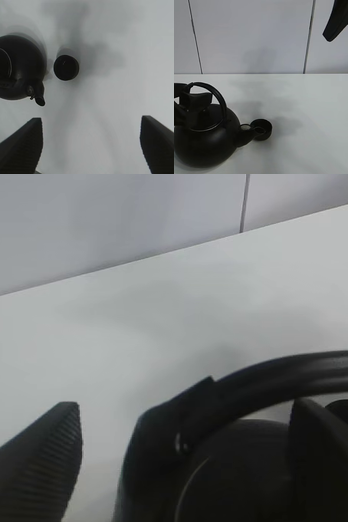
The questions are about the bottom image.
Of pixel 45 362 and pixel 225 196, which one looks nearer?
pixel 45 362

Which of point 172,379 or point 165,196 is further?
point 165,196

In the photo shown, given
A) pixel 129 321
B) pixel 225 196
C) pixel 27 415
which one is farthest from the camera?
pixel 225 196

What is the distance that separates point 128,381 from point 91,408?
0.121 feet

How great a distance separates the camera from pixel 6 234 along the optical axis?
1.466 feet

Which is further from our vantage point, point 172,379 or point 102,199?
point 102,199

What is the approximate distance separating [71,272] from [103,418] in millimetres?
230

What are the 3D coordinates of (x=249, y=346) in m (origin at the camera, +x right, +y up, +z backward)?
(0.064, 0.002, -0.390)

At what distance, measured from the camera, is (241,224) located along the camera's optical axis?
59.7 centimetres

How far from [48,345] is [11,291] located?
11.3cm

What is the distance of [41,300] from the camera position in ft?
1.51

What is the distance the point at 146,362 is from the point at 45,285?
0.17 metres

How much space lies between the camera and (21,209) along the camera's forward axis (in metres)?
0.44

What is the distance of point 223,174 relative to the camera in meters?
0.54

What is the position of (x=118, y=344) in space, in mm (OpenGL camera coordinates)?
(-48, 3, -401)

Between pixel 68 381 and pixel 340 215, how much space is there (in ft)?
1.45

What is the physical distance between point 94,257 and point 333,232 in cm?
29.5

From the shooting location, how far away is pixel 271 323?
1.371 ft

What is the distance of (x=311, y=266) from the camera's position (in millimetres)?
506

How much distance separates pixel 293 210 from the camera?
24.90 inches

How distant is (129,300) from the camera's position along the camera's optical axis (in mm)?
456

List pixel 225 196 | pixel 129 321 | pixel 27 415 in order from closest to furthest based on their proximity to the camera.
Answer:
pixel 27 415, pixel 129 321, pixel 225 196

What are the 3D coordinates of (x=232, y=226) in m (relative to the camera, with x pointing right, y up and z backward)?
(0.074, 0.155, -0.589)
